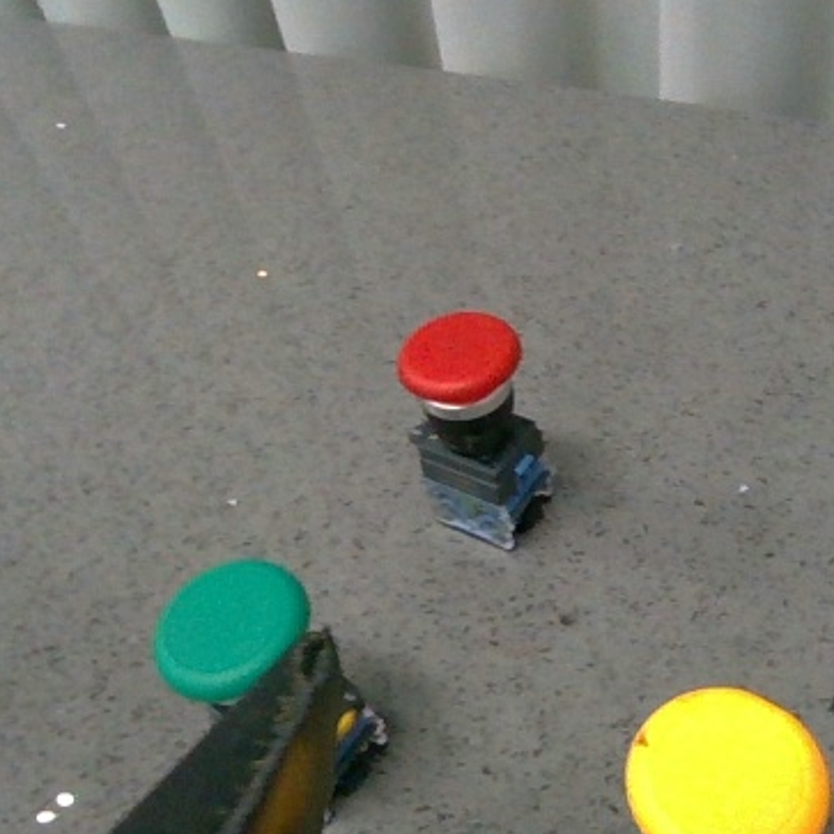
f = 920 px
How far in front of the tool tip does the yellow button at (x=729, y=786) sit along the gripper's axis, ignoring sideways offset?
About 41 mm.
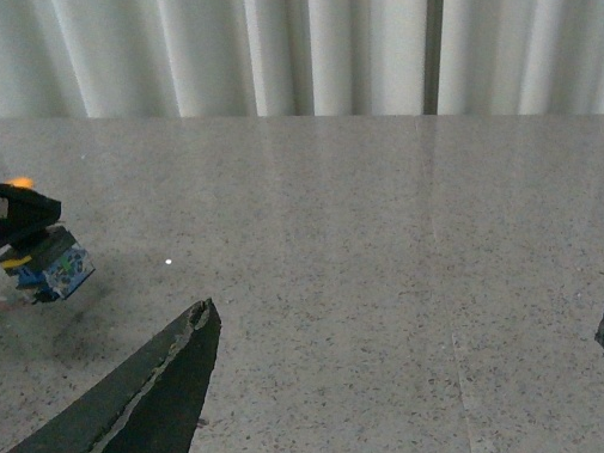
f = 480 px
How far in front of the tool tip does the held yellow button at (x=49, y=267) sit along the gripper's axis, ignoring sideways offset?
About 169 mm.
